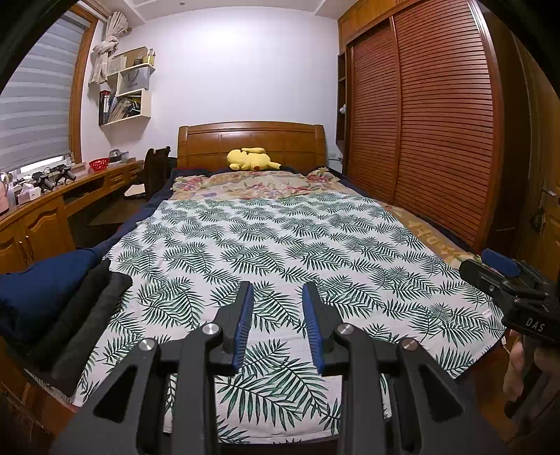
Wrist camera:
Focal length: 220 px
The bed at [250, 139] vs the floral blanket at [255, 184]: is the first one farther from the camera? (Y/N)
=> Y
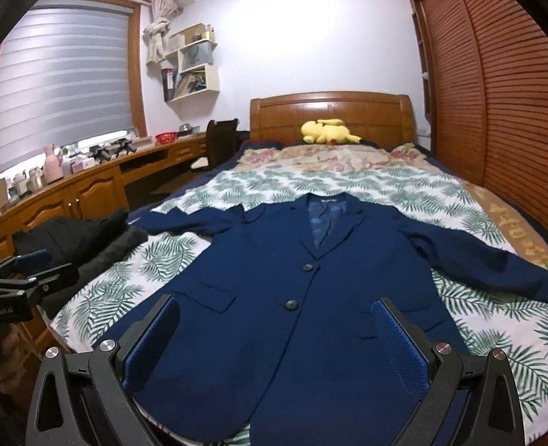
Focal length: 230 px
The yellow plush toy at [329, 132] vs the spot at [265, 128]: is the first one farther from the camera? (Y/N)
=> N
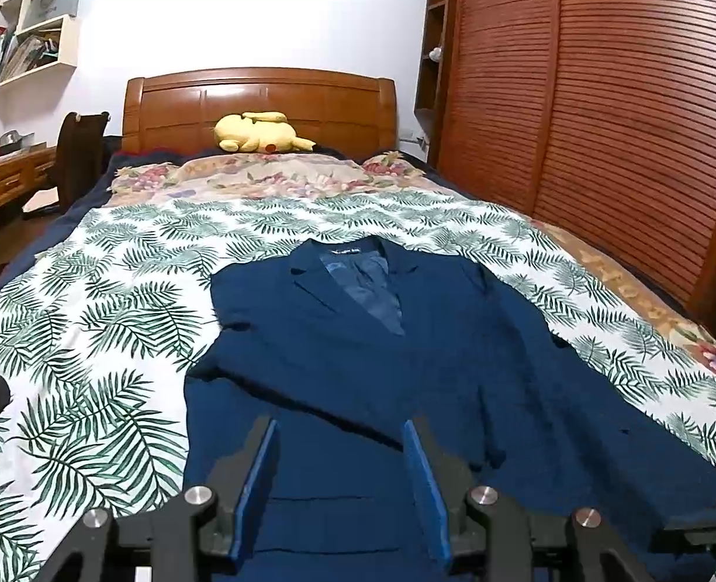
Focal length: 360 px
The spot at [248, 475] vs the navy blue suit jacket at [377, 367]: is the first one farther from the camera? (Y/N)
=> N
